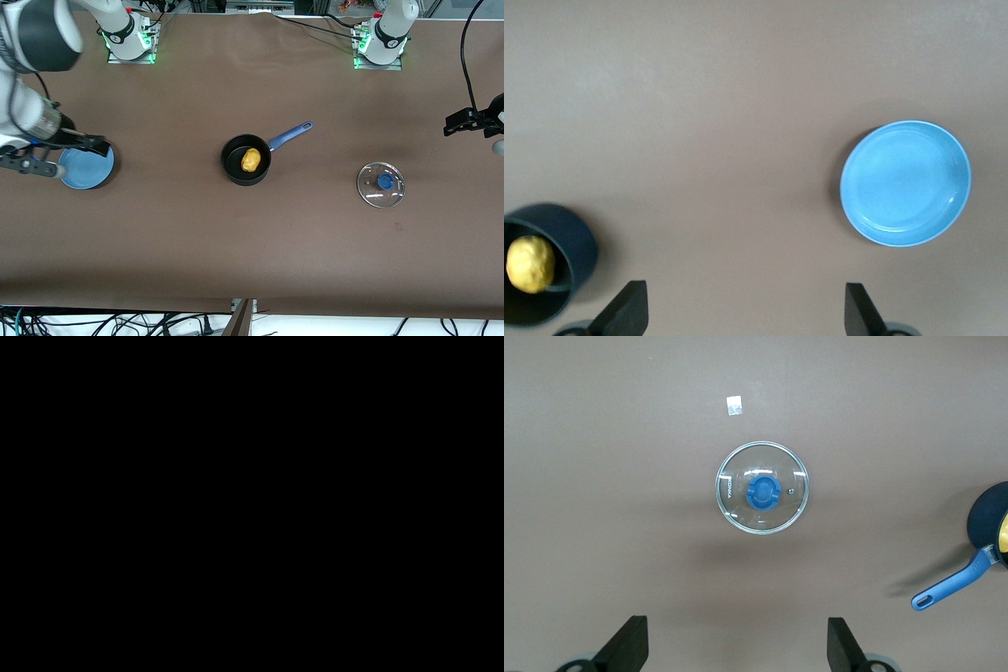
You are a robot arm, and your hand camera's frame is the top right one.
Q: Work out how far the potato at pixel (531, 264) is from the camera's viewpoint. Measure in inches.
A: ~19.3 inches
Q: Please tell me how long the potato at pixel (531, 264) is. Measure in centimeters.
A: ~8.7 centimeters
